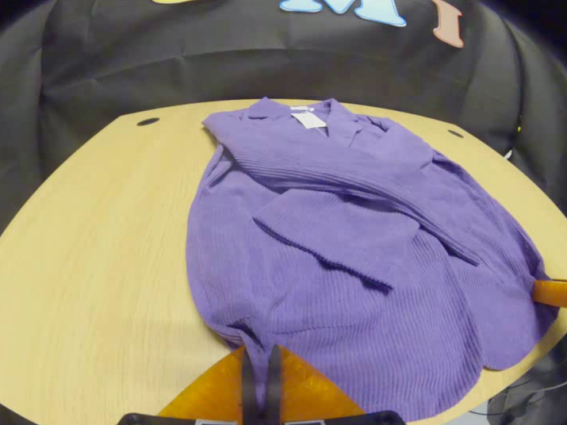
Where in the image do you see the light wooden table, and how far from the camera (in cm)?

[87, 258], 20 centimetres

Quick one: pixel [438, 246] nearer the lens than pixel [363, 198]? Yes or no?

Yes

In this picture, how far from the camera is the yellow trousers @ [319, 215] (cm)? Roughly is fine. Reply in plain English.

I can't tell, because I don't see any yellow trousers.

